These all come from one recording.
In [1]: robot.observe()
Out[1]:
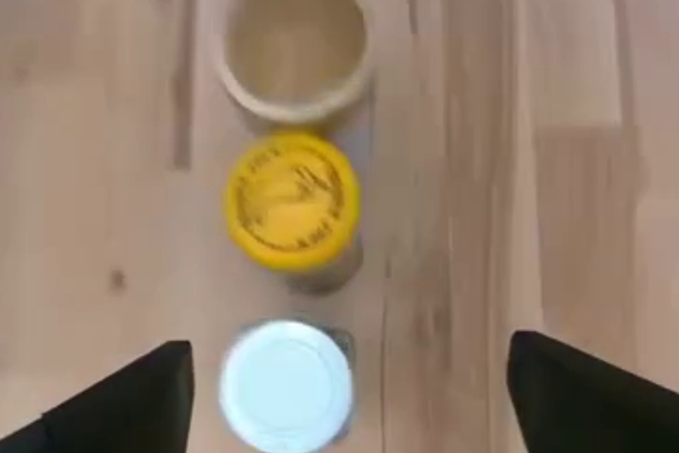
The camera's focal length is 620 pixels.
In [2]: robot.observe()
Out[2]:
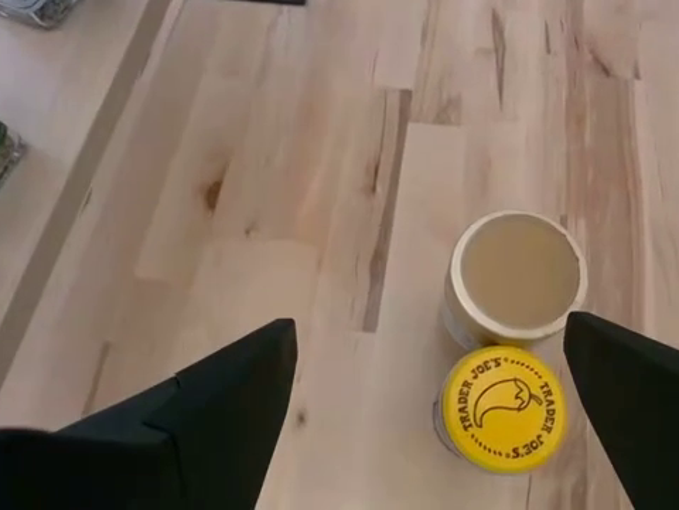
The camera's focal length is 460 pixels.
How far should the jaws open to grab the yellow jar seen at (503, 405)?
0.049 metres
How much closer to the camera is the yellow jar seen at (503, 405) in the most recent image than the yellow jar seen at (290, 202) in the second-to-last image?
0.035 metres
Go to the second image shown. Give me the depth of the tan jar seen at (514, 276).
0.197 metres
